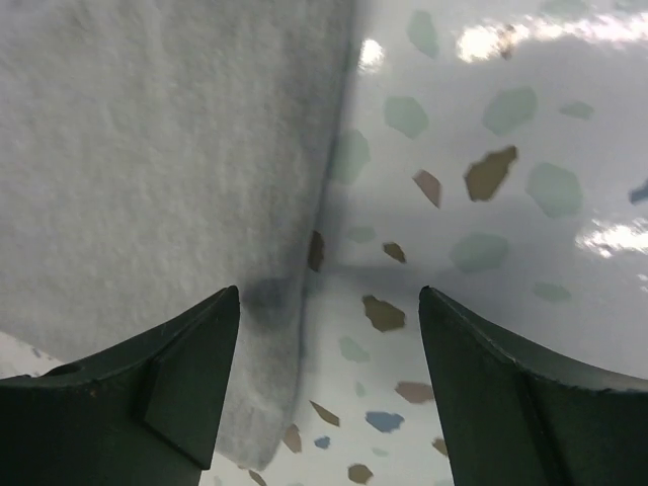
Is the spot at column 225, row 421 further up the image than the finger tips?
No.

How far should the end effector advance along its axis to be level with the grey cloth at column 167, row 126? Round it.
I'd say 6 centimetres.

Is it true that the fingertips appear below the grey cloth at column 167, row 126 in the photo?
Yes.

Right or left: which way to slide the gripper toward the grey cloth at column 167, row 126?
Should be left.

